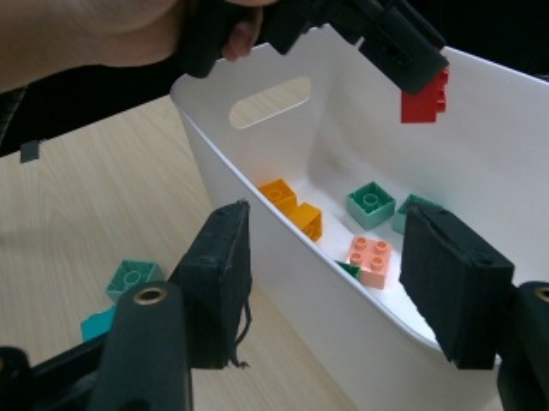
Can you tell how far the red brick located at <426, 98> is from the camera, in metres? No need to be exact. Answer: 0.19 m
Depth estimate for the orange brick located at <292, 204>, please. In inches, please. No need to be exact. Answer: 13 in
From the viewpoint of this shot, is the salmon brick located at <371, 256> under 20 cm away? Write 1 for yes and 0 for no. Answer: 0
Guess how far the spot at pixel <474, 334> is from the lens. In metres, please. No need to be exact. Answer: 0.07 m
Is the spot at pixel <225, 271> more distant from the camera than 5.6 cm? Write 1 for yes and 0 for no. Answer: 1
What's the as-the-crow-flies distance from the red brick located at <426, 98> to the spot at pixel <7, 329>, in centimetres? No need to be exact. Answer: 35 cm
